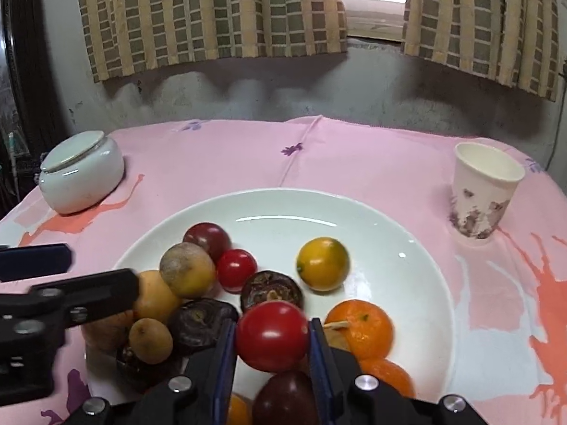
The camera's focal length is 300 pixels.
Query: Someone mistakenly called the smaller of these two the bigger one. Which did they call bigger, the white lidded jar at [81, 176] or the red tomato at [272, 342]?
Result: the red tomato
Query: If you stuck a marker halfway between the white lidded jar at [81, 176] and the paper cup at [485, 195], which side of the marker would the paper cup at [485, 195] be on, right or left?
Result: right
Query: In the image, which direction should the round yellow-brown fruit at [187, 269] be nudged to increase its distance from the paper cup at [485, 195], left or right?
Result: left
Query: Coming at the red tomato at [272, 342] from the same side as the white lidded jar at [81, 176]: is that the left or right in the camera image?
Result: left
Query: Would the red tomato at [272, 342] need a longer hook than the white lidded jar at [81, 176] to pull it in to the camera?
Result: no
